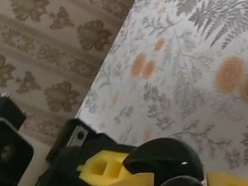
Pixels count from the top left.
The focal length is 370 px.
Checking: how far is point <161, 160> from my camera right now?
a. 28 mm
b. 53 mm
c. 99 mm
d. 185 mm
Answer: d.
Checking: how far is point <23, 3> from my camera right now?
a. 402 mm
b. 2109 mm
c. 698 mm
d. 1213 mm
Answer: c.
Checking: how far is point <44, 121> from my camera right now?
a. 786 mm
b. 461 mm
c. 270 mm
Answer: a.
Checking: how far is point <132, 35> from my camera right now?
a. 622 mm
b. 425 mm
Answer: a.
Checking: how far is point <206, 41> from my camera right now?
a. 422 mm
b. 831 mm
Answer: a.
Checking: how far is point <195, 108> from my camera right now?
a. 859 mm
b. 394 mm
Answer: b.
